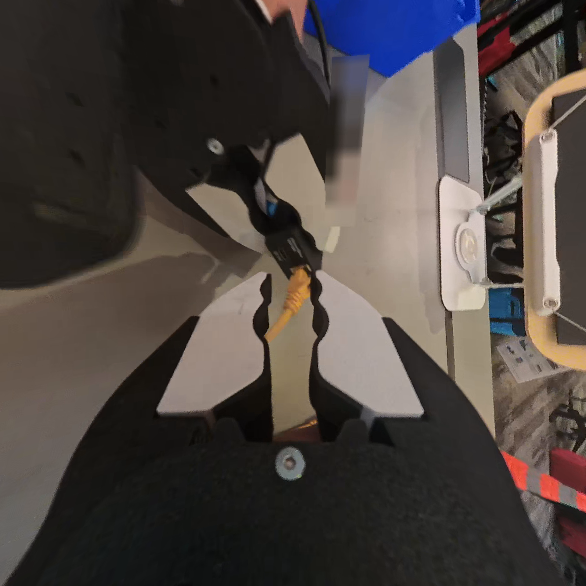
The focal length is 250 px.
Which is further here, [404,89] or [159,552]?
[404,89]

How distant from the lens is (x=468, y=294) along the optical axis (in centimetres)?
45.1

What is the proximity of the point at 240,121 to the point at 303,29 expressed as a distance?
269 mm

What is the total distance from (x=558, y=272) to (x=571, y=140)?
149 millimetres

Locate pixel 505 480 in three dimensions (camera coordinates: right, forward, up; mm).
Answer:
(44, 51, -39)

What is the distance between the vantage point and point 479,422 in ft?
0.20

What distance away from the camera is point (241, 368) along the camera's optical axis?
74mm

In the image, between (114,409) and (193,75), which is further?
(193,75)

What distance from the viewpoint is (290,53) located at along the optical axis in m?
0.08

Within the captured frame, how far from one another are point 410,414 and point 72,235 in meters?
0.08

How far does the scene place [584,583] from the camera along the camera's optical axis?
10.461 feet

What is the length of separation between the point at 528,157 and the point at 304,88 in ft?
1.20

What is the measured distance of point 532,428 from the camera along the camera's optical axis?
264.4cm

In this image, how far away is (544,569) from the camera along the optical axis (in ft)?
0.13

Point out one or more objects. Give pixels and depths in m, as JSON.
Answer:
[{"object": "yellow ethernet plug", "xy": [298, 290], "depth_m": 0.149}]

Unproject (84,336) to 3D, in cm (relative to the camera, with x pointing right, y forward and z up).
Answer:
(-13.5, 15.9, -2.8)

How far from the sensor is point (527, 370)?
1.76m

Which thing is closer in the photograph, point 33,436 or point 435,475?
point 435,475
